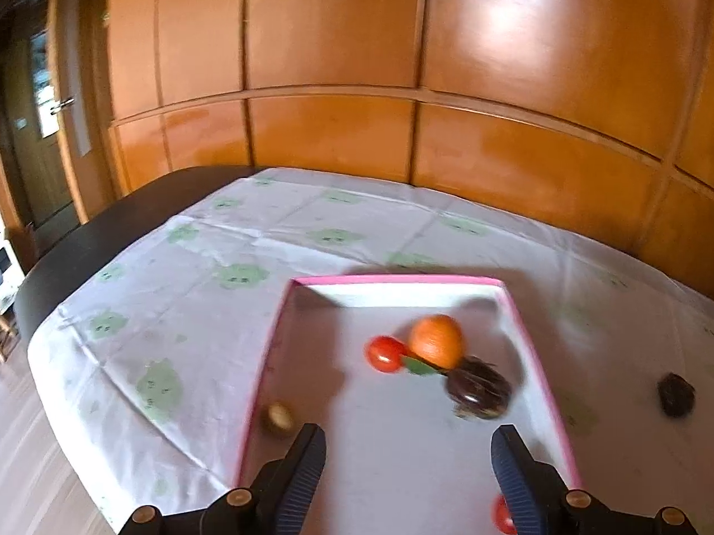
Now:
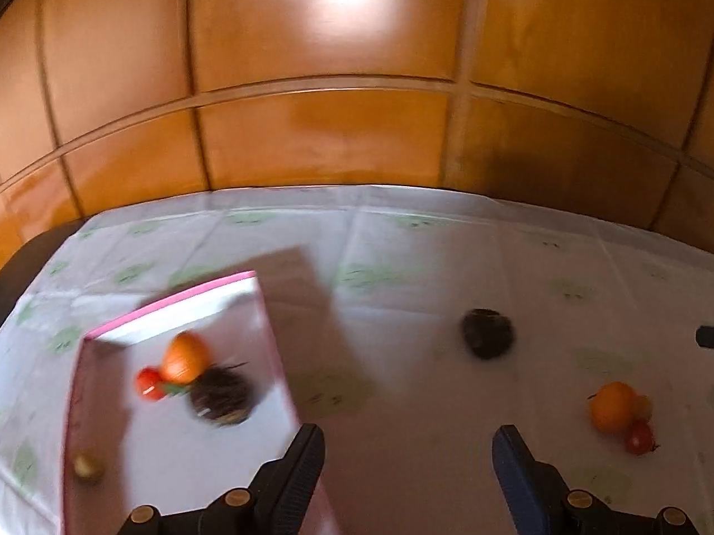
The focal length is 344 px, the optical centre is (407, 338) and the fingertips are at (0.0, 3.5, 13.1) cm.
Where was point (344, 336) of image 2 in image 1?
[573, 365]
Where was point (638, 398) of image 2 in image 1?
out of view
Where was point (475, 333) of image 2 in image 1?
[669, 393]
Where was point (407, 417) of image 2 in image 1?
[620, 448]
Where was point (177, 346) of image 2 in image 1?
[436, 327]
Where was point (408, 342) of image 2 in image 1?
[620, 385]
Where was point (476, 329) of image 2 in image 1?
[670, 390]
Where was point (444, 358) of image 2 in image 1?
[644, 407]
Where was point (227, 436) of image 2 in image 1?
[469, 428]
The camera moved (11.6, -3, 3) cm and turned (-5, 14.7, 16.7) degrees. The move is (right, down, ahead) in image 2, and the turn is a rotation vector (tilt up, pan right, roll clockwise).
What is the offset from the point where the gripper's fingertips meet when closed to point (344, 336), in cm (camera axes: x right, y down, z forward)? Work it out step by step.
Match in image 1: (573, 365)
Lens distortion: too large to triangulate
Depth by eye ~ 26.7 cm
Right of the camera = (x - centre x) * depth / focal length = (344 - 407) * 26.7 / 344 = -4.9 cm
Down from the camera = (y - centre y) * depth / focal length = (336 - 338) * 26.7 / 344 = -0.2 cm
From the fingertips = (right, down, depth) - fingertips = (-4.9, -0.2, 26.7) - (0.0, 3.5, 13.1) = (-4.9, -3.7, 13.6) cm
If I closed now, would that point be between the fingertips? no
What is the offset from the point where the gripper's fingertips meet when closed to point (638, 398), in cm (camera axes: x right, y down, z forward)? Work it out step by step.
Match in image 1: out of view, so can't triangulate
Depth by eye ~ 22.7 cm
Right of the camera ~ 18.5 cm
Down from the camera ~ 4.8 cm
From the fingertips = (right, down, depth) - fingertips = (18.5, 4.8, 22.7) - (0.0, 3.5, 13.1) = (18.5, 1.3, 9.6) cm
If I closed now, would that point be between the fingertips? no
